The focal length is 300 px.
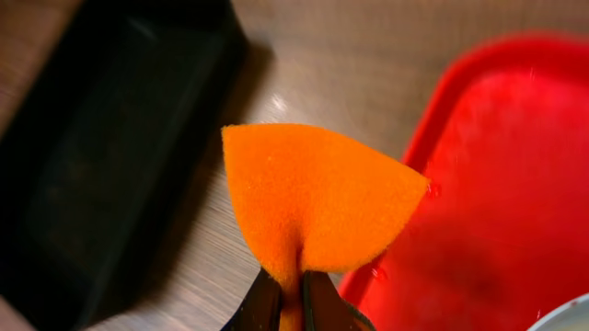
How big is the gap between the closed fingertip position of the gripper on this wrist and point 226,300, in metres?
0.130

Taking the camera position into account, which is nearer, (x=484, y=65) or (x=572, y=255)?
(x=572, y=255)

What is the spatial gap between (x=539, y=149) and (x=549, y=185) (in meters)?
0.021

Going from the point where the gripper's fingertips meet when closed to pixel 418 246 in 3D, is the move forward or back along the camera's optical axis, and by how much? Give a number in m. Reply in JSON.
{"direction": "forward", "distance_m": 0.079}

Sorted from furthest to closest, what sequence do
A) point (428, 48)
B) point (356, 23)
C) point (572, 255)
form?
point (356, 23) > point (428, 48) > point (572, 255)

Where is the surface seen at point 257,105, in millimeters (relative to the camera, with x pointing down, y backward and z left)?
(-49, -239, 30)

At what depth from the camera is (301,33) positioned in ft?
0.805

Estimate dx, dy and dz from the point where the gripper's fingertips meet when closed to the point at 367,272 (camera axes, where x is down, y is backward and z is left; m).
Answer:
(0.029, -0.082, -0.044)

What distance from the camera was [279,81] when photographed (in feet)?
0.783

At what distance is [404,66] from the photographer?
21.0 cm

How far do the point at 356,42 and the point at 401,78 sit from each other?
0.047 meters

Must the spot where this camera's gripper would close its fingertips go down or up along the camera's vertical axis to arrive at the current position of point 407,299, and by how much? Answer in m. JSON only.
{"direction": "down", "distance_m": 0.042}

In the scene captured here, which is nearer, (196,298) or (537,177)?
(537,177)

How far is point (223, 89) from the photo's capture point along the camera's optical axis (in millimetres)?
239

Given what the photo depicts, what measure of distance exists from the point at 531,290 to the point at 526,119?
95 millimetres

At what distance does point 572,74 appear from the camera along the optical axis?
17.1 cm

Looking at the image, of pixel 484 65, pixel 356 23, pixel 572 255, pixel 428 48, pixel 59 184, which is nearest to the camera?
pixel 572 255

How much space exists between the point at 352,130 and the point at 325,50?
7.2 cm

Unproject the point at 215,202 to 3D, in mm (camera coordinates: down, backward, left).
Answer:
(27, -226, 60)

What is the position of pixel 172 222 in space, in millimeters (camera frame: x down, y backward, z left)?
(44, -232, 96)

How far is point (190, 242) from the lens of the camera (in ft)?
0.731

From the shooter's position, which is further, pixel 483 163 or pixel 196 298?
pixel 196 298

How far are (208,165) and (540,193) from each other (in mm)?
218

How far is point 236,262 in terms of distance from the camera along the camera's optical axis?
208 mm

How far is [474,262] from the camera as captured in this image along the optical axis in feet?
0.538

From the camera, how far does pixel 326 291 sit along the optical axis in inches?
2.73

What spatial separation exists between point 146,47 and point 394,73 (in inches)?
9.41
